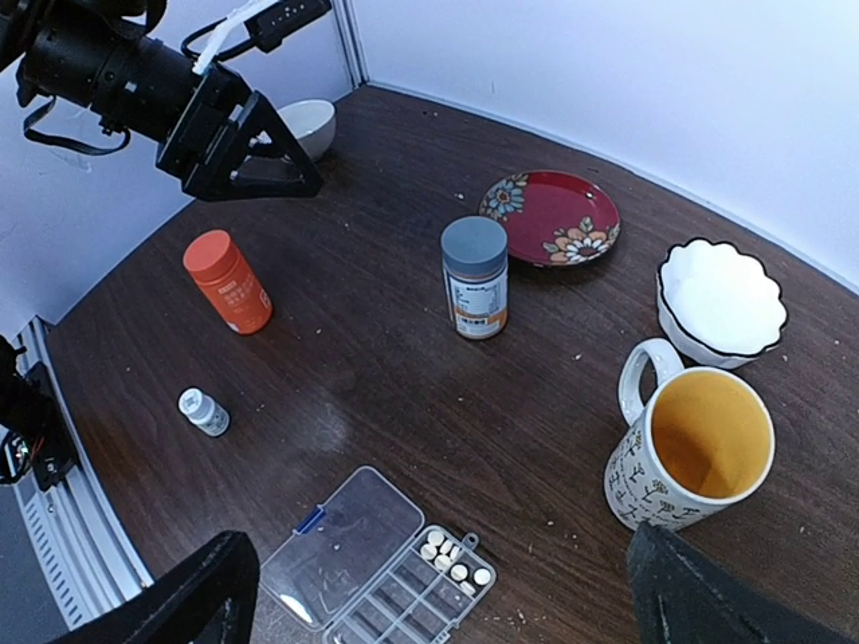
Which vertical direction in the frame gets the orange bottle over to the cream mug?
down
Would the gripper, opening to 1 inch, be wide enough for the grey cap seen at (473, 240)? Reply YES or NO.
NO
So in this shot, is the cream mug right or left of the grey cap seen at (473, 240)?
right
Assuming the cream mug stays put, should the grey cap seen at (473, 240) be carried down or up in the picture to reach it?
down
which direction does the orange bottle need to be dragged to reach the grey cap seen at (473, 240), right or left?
right
